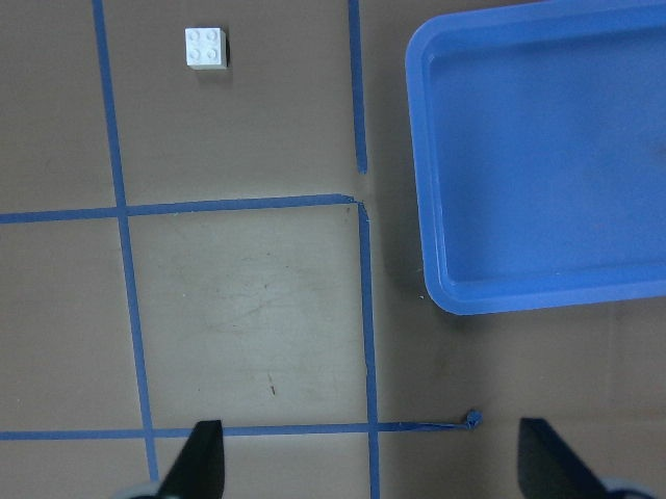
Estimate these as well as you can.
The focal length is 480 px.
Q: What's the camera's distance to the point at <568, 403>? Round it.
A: 0.49 m
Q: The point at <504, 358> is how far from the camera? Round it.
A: 0.49 m
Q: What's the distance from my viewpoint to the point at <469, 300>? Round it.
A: 0.45 m
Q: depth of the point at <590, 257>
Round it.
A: 0.46 m
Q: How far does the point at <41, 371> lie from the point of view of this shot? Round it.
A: 0.52 m
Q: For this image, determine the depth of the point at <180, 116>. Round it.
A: 0.47 m
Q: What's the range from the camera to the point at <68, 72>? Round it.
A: 0.47 m
